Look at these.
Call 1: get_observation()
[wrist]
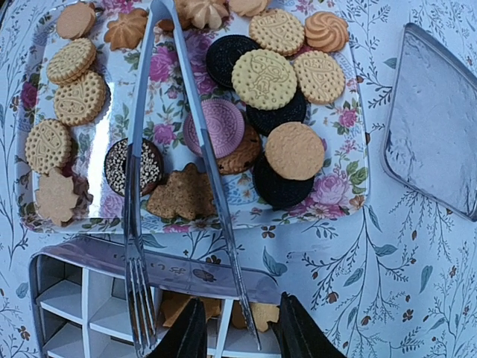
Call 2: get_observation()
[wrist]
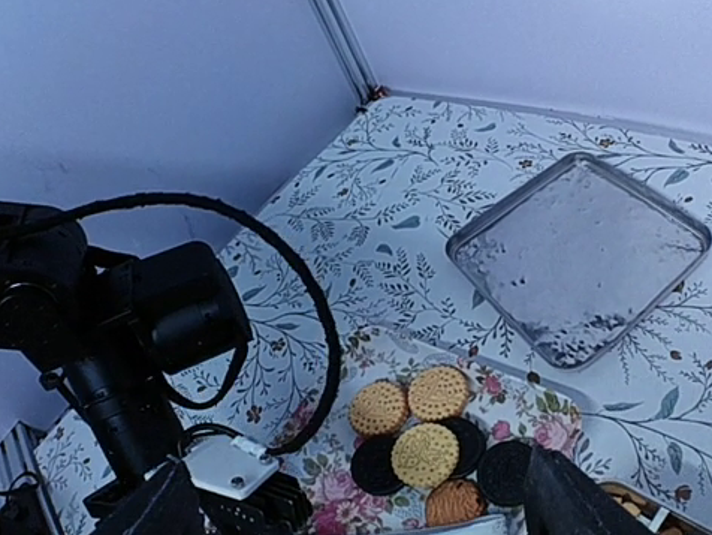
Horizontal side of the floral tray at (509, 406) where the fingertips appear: left
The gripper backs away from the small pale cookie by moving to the left.
